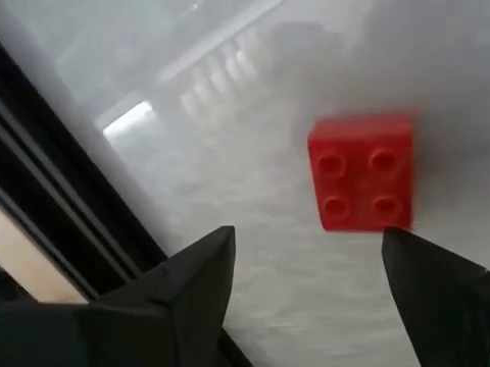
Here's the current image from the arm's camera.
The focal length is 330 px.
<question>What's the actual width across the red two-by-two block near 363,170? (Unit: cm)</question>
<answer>3.3 cm</answer>
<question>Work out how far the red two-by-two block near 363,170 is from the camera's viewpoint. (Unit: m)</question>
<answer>0.110 m</answer>
